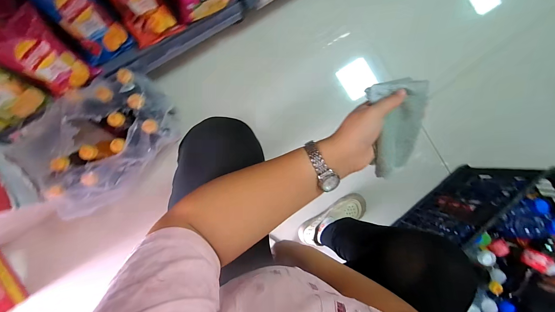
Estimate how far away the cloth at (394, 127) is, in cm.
35.4
